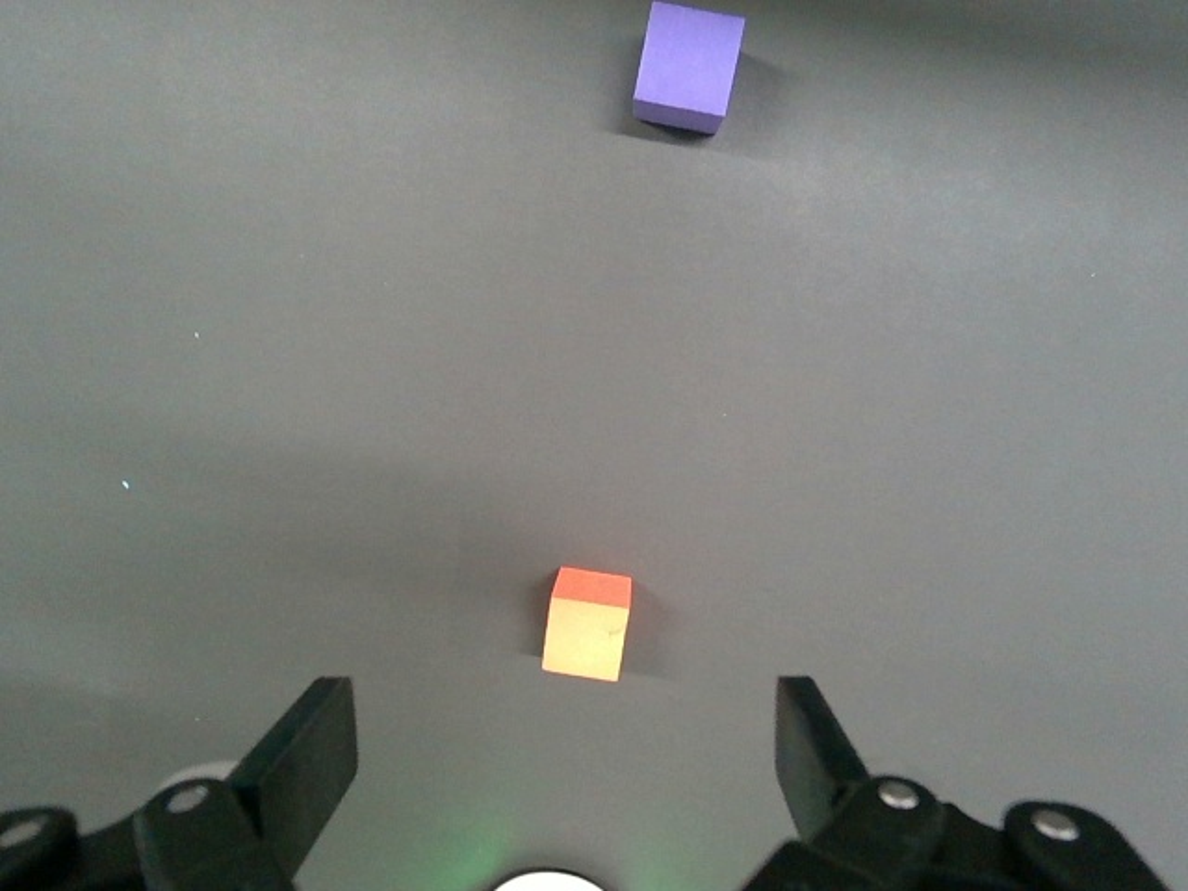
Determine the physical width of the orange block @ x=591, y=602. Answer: ~59 millimeters
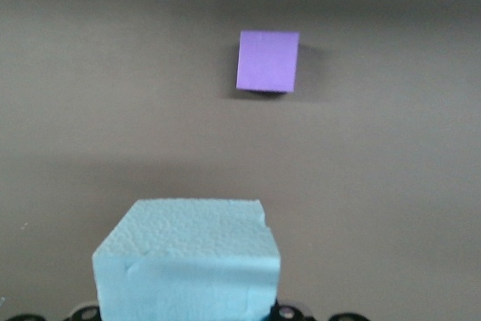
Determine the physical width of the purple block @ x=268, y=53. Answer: ~59 millimeters
